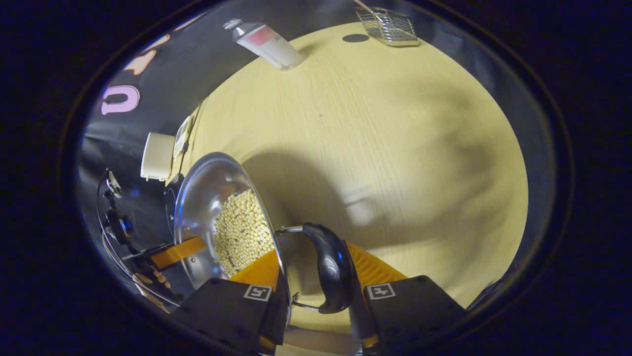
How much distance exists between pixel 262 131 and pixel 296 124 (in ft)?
0.214

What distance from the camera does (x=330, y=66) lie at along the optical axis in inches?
7.69

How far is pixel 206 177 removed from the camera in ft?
0.717

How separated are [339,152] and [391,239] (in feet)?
0.423

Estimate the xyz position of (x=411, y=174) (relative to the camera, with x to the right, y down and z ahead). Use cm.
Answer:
(10.2, -0.9, 14.7)

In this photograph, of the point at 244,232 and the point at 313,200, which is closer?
the point at 313,200

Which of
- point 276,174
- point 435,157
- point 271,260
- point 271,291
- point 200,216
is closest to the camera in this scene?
point 271,291

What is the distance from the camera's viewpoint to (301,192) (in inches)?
7.96

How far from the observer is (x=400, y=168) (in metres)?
0.153

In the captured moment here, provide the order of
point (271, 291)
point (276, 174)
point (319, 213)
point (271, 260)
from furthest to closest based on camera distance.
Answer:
point (276, 174) → point (319, 213) → point (271, 260) → point (271, 291)

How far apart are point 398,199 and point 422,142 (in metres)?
0.078

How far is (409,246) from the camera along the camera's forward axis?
0.141m

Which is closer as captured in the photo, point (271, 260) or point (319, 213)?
point (271, 260)

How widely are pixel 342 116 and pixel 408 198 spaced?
136 mm

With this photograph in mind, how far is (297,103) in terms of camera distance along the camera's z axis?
0.706 feet

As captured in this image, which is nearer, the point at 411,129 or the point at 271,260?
the point at 271,260

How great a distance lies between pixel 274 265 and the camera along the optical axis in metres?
0.100

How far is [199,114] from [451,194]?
69.2cm

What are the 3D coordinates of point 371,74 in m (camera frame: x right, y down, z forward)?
(0.080, -0.177, 0.167)

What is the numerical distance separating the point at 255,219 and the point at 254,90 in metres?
0.295

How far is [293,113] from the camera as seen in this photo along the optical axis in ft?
0.711

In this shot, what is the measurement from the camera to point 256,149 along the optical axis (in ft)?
0.800

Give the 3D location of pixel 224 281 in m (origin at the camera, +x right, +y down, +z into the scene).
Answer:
(-0.052, 0.064, 0.061)
